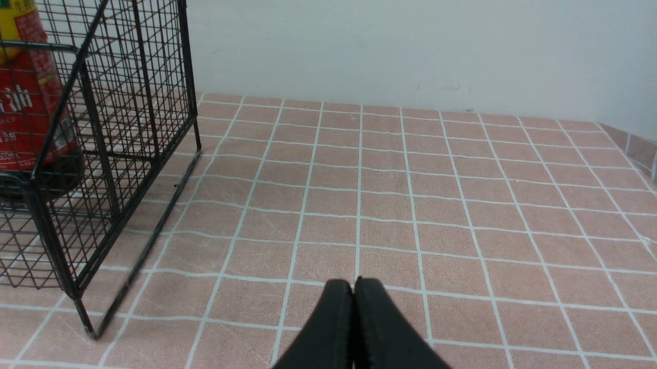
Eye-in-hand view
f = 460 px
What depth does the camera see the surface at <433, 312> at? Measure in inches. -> Around 13.0 in.
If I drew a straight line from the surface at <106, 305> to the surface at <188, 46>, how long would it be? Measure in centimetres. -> It comes to 22.7 cm.
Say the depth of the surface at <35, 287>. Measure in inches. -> That's 12.6 in.
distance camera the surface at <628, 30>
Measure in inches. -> About 20.8 in from the camera.
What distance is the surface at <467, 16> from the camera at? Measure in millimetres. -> 527 mm or so.
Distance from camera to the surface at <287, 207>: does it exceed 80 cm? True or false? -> False
